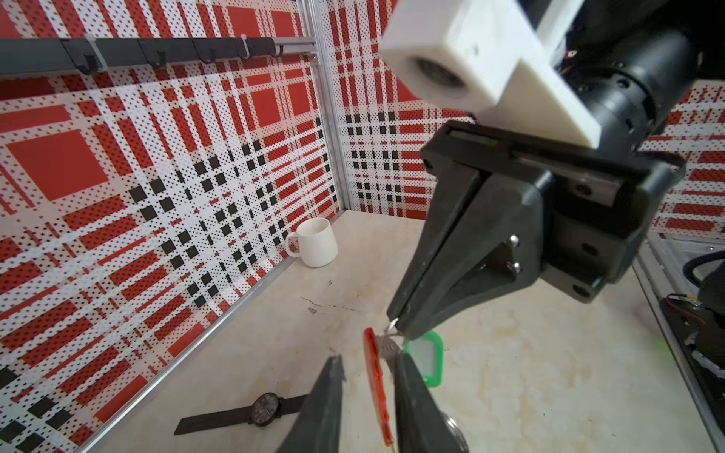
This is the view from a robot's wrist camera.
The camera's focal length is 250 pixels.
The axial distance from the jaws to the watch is 156 mm.
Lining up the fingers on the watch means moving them 140 mm to the left and 302 mm down.
